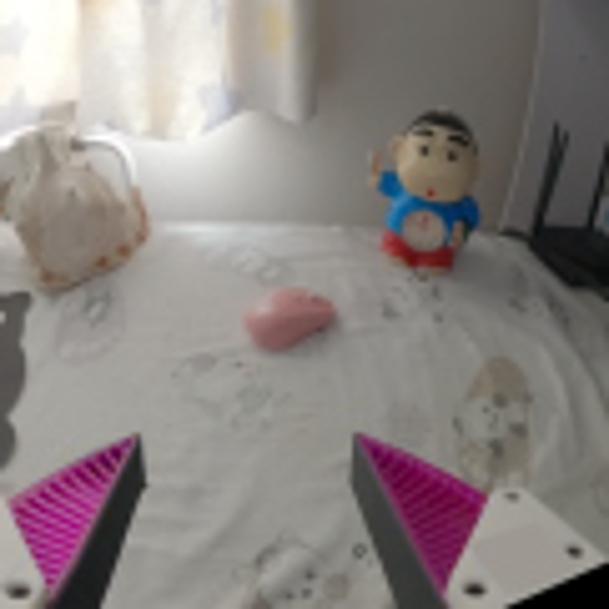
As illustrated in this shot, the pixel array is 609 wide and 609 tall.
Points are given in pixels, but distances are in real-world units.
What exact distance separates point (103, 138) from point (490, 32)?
0.820m

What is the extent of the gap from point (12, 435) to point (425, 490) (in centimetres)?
39.7

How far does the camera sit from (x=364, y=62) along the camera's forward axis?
76.5cm

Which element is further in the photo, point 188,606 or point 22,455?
point 22,455

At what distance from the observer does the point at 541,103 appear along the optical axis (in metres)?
0.763

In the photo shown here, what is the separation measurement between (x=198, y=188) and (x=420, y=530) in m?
0.920

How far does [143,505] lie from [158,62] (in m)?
0.639

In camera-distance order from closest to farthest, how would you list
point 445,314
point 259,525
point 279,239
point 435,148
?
point 259,525, point 435,148, point 445,314, point 279,239

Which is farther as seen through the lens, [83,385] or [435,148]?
[435,148]

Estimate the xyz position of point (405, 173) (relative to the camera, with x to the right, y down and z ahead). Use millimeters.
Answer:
(136, -170, 554)

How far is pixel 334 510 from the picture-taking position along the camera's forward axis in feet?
1.140

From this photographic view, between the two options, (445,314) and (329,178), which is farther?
(329,178)

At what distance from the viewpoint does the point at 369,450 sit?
0.145m

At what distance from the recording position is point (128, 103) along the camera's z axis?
0.682 m

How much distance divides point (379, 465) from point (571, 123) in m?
0.978

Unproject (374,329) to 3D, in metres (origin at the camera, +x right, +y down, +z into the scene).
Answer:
(0.086, 0.031, 0.529)

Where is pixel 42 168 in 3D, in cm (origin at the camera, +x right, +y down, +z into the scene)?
(-34.8, -18.0, 49.5)

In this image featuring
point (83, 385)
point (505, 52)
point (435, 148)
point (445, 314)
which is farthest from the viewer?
point (505, 52)

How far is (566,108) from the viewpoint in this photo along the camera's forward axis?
0.764 metres

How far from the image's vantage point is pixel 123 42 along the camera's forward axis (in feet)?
1.996

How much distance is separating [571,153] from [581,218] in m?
0.185

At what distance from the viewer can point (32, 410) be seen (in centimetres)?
37.5

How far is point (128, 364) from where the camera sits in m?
0.447
